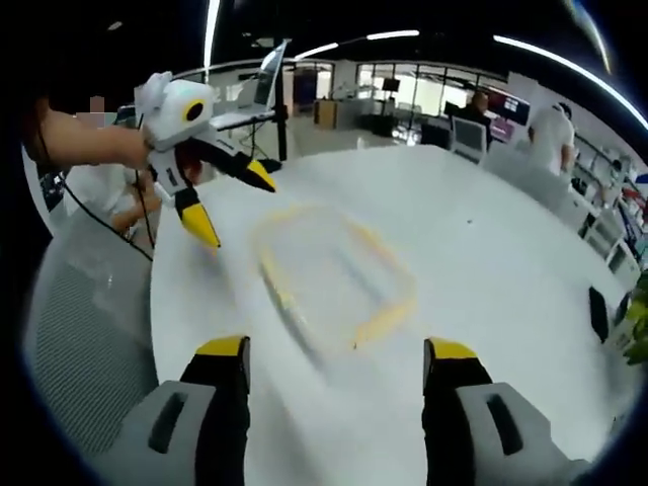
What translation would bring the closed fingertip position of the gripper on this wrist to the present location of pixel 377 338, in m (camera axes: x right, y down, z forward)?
(0.036, 0.044, 0.085)

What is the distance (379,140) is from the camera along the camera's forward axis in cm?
400.3

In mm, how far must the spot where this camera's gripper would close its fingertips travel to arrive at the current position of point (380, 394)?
99

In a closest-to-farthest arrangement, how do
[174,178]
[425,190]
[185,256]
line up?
[174,178] < [185,256] < [425,190]

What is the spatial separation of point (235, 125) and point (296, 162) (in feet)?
0.77

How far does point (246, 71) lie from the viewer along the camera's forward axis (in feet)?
13.39

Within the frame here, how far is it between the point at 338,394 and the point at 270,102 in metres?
0.71

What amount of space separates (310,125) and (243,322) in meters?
5.74

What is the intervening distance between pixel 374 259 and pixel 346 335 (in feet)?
0.41

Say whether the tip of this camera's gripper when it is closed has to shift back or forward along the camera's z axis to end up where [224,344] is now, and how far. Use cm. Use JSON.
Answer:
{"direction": "back", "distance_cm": 3.8}

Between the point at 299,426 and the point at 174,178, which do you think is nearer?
the point at 299,426

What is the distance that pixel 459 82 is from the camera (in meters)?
3.48

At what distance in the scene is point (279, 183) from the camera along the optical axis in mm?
486

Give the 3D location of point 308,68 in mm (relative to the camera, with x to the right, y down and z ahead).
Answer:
(-654, -4723, 4206)

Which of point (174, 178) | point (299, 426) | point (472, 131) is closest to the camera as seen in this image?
point (299, 426)

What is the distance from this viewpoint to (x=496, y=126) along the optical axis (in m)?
2.00

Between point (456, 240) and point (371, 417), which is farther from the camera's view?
point (456, 240)

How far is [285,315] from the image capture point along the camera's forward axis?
232 mm

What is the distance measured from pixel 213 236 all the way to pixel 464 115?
8.412ft

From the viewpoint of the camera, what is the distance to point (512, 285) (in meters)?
0.26

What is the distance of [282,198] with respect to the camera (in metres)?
0.43

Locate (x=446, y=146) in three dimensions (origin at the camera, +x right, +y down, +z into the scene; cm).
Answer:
(217.2, -193.0, 339.4)

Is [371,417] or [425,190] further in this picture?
[425,190]

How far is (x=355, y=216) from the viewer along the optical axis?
38.5 cm

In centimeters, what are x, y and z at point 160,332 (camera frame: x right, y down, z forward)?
(-21.9, 11.0, 19.1)

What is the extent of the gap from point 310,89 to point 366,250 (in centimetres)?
607.0

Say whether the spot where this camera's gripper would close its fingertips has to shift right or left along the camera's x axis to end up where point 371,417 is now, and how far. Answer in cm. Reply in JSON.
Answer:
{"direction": "right", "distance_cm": 2.3}
